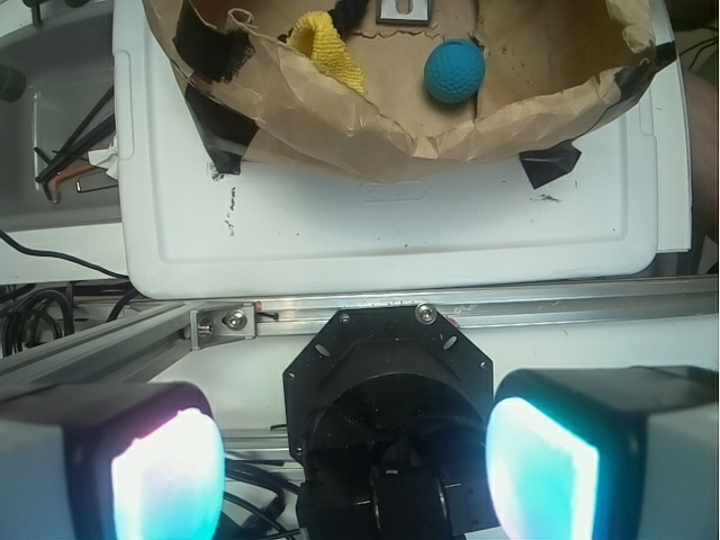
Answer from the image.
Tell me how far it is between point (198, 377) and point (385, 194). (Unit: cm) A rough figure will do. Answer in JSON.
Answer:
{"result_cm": 20}
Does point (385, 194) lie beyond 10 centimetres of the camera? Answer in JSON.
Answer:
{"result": true}
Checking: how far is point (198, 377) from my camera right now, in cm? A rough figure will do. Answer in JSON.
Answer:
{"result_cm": 29}
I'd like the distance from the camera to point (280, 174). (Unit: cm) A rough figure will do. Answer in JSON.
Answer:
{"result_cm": 27}
